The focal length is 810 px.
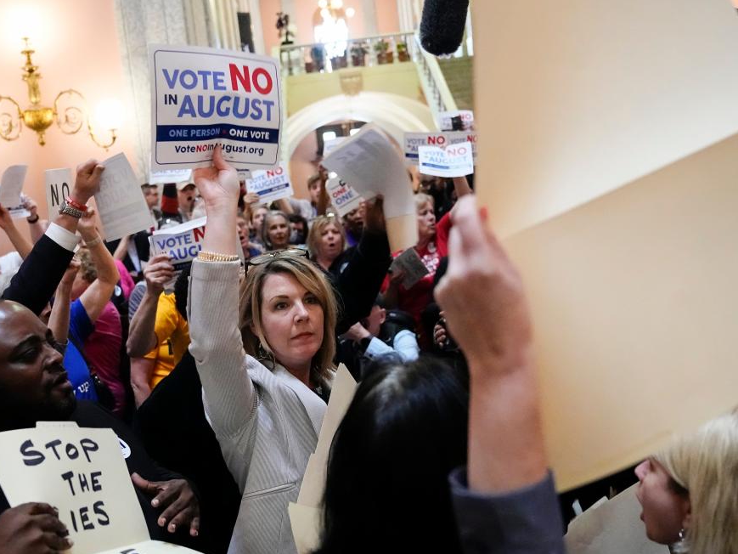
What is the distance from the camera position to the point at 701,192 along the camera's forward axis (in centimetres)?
79

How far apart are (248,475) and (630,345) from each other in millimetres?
1351

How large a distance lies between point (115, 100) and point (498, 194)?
30.6ft

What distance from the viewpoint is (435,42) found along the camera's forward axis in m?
2.08

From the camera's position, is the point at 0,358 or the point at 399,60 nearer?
the point at 0,358

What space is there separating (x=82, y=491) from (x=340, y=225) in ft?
11.5

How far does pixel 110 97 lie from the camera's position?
9319 mm

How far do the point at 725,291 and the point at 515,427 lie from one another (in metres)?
0.25

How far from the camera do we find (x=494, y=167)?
721 mm

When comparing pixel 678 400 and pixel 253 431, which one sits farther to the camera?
pixel 253 431

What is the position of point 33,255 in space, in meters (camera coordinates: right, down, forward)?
(-1.07, -0.07, 2.53)

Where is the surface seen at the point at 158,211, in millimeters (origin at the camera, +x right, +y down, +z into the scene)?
(-1954, -602, 7407)

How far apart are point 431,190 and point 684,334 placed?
650cm

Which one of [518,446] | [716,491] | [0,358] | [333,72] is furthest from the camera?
[333,72]

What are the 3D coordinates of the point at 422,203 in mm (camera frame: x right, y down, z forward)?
(354, -489, 5415)

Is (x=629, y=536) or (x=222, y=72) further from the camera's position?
(x=222, y=72)

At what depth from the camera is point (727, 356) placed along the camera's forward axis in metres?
0.78

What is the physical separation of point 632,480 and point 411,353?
1.16 metres

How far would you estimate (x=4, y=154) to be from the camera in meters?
8.74

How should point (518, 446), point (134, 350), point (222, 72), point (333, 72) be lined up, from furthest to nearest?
point (333, 72) → point (134, 350) → point (222, 72) → point (518, 446)

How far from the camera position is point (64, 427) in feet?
5.21

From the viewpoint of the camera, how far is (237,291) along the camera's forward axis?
71.5 inches

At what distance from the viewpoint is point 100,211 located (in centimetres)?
295
